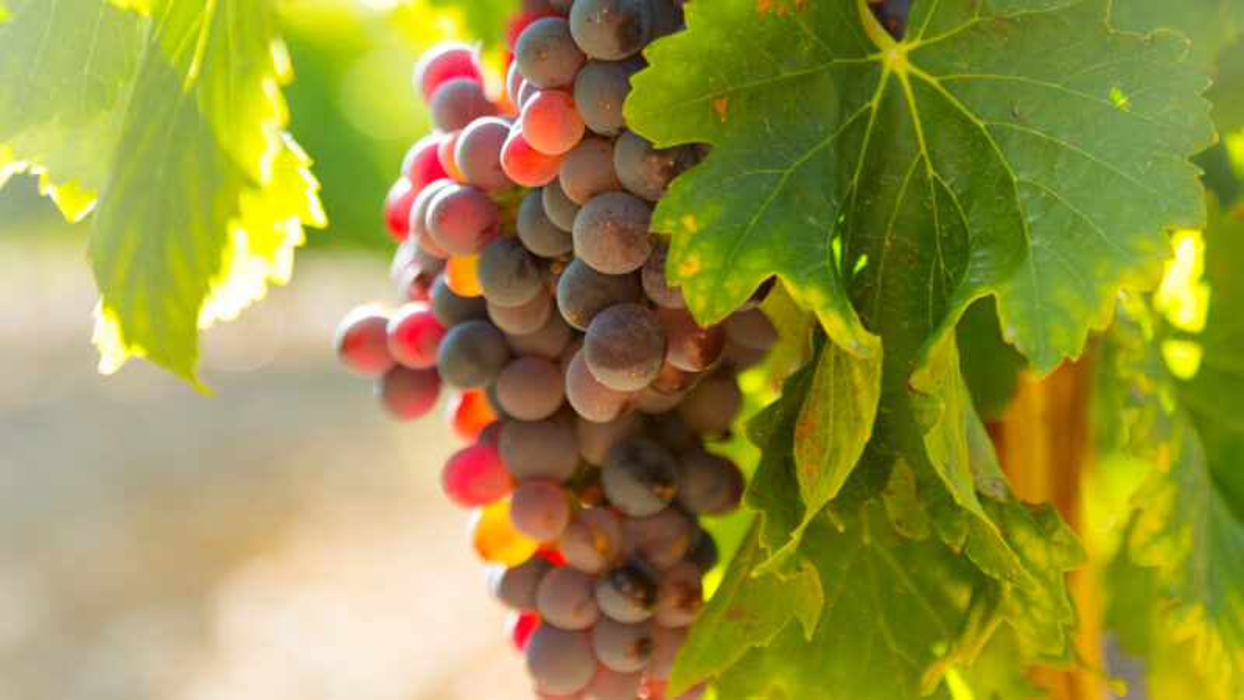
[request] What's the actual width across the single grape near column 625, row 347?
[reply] 1.5 cm
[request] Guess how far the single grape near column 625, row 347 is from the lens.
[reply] 28.5 cm
